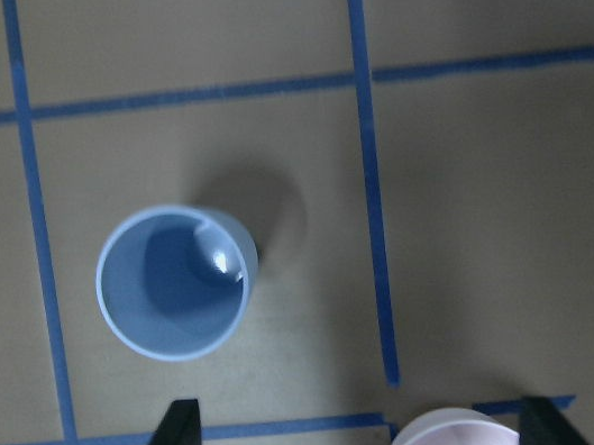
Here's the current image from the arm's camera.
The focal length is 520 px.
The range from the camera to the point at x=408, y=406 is 37cm.
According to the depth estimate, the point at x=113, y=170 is 37cm from the camera.
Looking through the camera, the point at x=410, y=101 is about 35cm away.
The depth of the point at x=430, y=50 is 34cm.
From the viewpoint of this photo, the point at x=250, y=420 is 38cm away.
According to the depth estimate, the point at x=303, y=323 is 37cm from the camera.
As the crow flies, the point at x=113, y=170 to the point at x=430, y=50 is 23cm.
